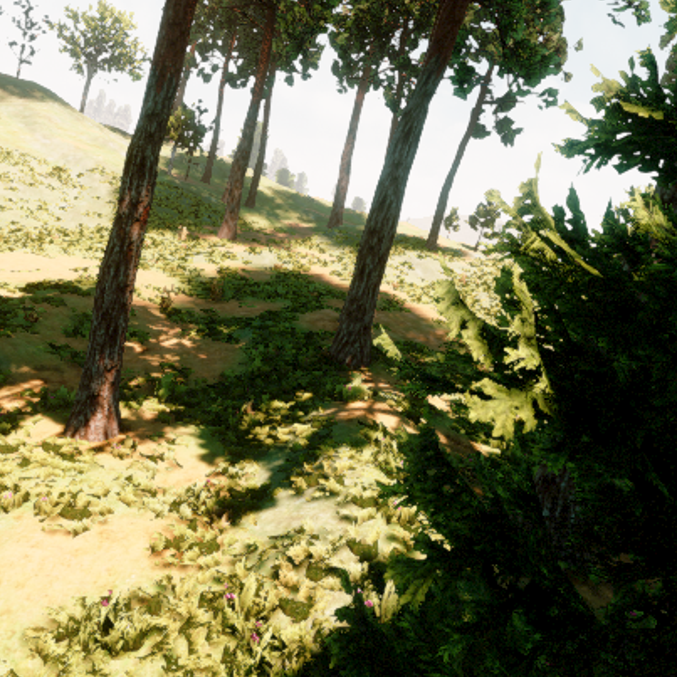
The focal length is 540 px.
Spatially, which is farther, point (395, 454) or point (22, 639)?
point (395, 454)

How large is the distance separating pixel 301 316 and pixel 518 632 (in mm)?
12827

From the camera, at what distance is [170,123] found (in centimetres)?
3884

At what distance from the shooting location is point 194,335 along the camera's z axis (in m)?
15.7

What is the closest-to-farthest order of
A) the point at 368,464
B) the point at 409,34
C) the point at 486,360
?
the point at 486,360 < the point at 368,464 < the point at 409,34

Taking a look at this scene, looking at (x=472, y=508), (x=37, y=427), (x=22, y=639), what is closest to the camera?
(x=472, y=508)

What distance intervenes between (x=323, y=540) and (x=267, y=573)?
0.77 m

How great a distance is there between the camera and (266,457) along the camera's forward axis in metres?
9.25

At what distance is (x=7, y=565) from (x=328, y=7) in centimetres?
2851

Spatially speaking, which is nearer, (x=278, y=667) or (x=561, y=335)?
(x=561, y=335)

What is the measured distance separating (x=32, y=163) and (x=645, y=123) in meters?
38.0

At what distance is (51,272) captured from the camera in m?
18.4

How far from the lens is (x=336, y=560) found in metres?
6.29

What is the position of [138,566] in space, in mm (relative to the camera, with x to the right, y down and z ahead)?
(-2306, 2598, 6439)

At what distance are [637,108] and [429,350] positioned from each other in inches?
652

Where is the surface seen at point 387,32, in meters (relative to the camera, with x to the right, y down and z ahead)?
(3.12, -19.59, 32.71)

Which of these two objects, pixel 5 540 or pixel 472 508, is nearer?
pixel 472 508

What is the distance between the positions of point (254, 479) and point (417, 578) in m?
6.21

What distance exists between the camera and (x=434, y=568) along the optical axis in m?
2.69

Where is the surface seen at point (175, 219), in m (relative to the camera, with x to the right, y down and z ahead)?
(-10.13, -7.52, 32.77)

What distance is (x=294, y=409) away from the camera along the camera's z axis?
10740mm

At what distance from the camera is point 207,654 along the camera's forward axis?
17.7ft

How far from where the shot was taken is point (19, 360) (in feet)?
37.3
